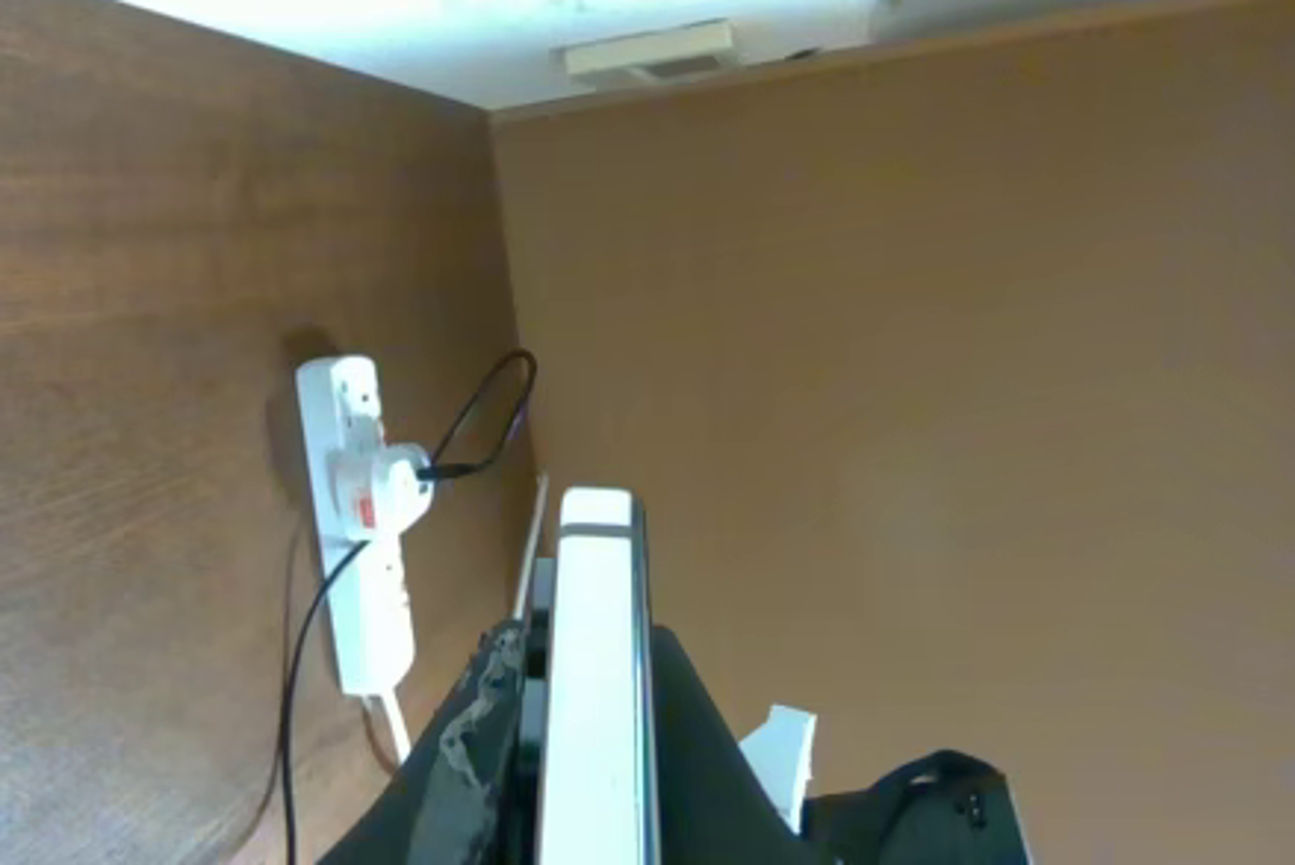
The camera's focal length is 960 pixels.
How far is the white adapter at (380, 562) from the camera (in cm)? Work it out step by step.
Physical span ≈ 20.7 cm
Edges: (353, 355), (397, 682)
Span in the image = √((397 − 353)² + (682 − 355)²) = 330 px
Depth = focal length × physical span ÷ span in the image = 960 × 20.7 ÷ 330 = 60.2 cm
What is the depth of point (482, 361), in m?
0.87
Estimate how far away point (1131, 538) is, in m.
0.83
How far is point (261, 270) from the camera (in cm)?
54.7
